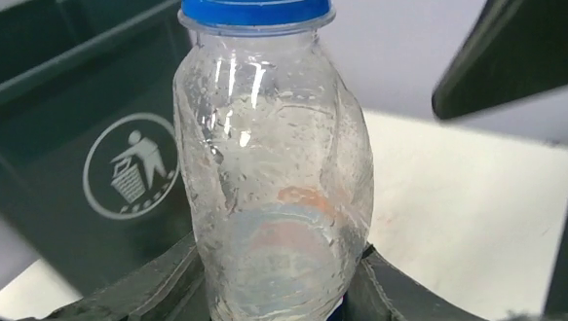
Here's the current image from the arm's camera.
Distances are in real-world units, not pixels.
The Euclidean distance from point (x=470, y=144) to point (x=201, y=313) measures 69.7cm.
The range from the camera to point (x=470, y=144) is 71.3cm.
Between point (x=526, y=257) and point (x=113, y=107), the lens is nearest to point (x=113, y=107).
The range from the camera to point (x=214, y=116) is 7.9cm.
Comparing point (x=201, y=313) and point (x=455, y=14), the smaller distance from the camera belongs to point (x=201, y=313).
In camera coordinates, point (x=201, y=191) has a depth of 8.6cm.
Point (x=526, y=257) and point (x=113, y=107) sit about 53.0cm from each other.
